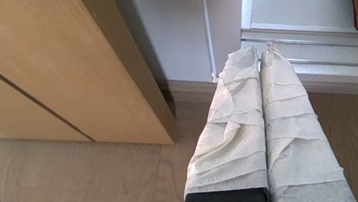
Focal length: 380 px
The z-distance from the camera to the surface at 322,80 is 712 mm.
Ranking the surface at 127,102 and the surface at 36,60 by depth, the farther comes out as the surface at 127,102.
Measured from the camera, the closer of the surface at 357,120 and the surface at 196,5 is the surface at 196,5.
The estimated depth of the surface at 350,53 from the camera is 695 mm.
Measured from the camera, the surface at 101,163 is 747 mm away.
From the surface at 101,163 to the surface at 196,5 it is 395 mm.
In the real scene, the surface at 36,60 and the surface at 322,80 are separated by 518 mm, point to point.
The 3D distance between the surface at 350,53 and the surface at 357,120 comes to 132 mm.
